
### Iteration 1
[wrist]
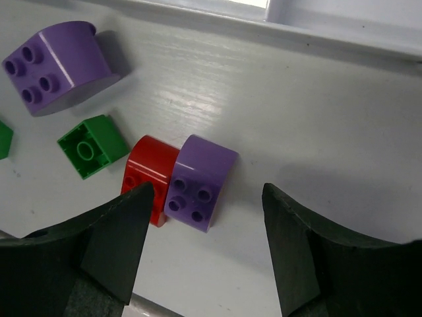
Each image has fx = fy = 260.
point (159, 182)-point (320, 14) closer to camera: point (320, 14)
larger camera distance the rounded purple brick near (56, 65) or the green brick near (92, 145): the green brick
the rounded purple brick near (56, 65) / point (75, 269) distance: 10.9 centimeters
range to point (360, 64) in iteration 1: 12.5 centimeters

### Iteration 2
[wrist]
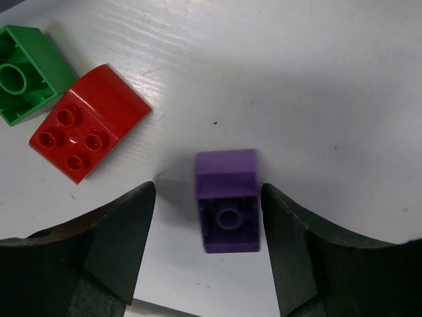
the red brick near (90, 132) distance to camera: 12.0 centimeters

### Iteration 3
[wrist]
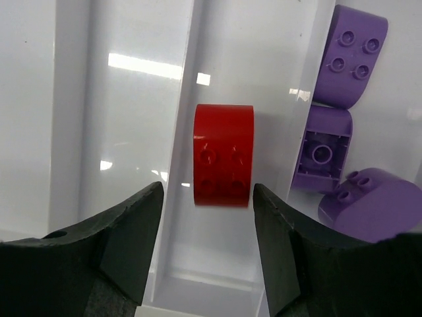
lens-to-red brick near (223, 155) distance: 14.1 centimeters
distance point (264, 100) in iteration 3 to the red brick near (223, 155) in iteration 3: 6.9 centimeters

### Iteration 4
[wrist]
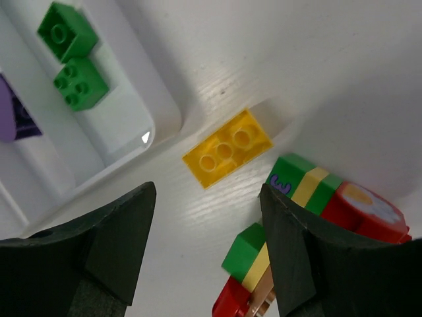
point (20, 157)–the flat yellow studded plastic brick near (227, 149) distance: 24.7 centimeters
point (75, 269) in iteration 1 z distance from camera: 7.0 centimeters
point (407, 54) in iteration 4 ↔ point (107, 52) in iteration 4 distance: 21.3 centimeters
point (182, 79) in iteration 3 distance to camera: 18.4 centimeters
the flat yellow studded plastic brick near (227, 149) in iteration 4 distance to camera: 18.2 centimeters
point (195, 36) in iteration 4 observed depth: 18.7 centimeters
